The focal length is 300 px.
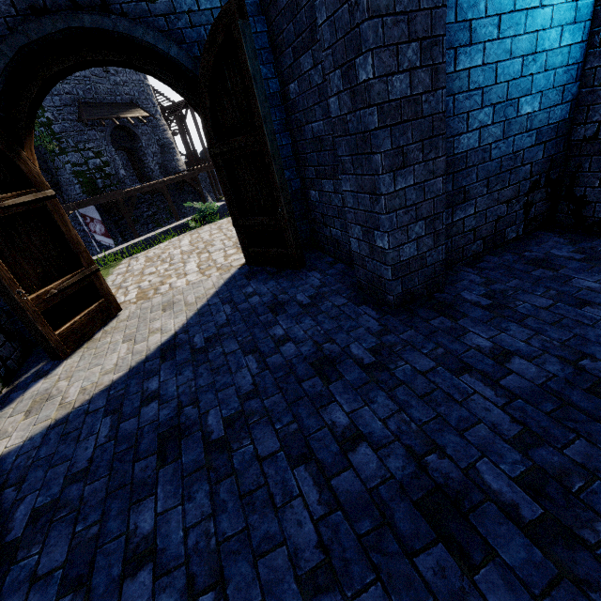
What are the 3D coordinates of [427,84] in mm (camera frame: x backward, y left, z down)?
(-2648, -1121, -1899)

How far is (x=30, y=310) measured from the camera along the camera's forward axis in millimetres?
3873

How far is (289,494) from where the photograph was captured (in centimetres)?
196

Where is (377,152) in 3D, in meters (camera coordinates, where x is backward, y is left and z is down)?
(-2.74, -0.70, -1.35)

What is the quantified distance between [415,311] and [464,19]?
286 cm

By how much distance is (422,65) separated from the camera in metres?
2.56

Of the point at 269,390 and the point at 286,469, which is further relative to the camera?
the point at 269,390

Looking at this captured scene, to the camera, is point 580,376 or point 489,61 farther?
point 489,61

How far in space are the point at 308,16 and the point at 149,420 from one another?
15.2ft

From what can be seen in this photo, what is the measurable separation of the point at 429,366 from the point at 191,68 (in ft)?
16.8

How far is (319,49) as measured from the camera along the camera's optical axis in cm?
344

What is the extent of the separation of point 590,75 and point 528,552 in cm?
486

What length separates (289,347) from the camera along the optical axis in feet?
10.9

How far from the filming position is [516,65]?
327 centimetres

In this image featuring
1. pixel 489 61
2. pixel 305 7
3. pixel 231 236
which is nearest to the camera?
pixel 489 61

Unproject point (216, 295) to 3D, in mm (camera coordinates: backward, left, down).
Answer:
(-5051, 1413, -87)

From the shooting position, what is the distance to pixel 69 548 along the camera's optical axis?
6.46 feet

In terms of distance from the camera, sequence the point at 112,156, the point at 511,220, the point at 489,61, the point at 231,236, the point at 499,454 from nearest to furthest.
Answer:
the point at 499,454 < the point at 489,61 < the point at 511,220 < the point at 231,236 < the point at 112,156

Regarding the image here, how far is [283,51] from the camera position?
4.21 m

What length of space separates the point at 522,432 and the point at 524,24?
4005mm

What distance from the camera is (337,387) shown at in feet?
8.75

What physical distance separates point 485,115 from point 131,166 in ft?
95.0

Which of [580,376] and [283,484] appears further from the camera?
[580,376]
